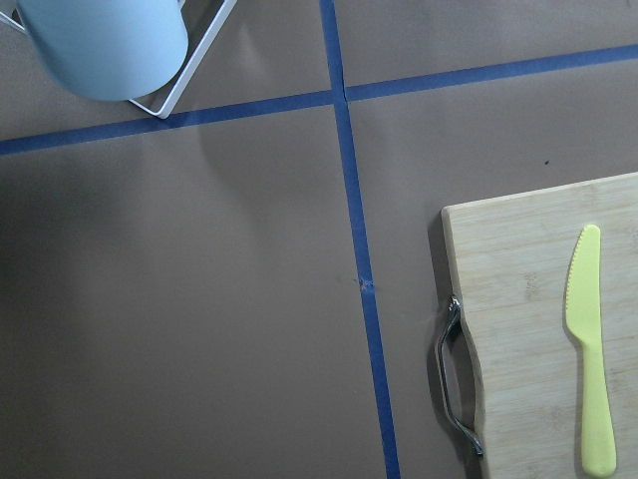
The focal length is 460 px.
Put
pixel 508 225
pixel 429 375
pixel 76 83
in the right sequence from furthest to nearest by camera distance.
pixel 429 375 → pixel 508 225 → pixel 76 83

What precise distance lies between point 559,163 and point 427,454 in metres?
0.225

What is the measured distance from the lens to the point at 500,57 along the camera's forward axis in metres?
0.316

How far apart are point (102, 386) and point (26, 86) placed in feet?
0.705

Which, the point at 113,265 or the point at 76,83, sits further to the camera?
the point at 113,265

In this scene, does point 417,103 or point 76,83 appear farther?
point 417,103

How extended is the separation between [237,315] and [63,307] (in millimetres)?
122

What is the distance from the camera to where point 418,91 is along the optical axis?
1.042 ft

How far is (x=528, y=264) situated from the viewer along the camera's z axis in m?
0.308

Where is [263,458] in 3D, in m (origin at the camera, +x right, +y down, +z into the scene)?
(-0.040, 0.154, 0.330)

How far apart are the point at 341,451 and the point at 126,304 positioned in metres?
0.184

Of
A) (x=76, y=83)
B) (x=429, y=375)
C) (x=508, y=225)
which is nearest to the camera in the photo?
(x=76, y=83)

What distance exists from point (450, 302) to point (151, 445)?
23.4 cm

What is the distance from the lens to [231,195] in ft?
1.055

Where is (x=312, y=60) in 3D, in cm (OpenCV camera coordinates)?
(-0.5, -12.4, 31.7)

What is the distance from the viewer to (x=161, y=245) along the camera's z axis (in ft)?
1.060

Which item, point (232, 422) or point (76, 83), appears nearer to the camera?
point (76, 83)

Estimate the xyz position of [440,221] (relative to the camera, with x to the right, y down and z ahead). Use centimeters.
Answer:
(8.4, -1.5, 32.2)

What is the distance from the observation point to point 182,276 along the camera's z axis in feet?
1.063

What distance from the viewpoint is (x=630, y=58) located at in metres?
0.316

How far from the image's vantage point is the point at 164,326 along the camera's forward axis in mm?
325

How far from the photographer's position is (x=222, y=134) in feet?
1.049

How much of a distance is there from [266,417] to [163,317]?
0.331 feet
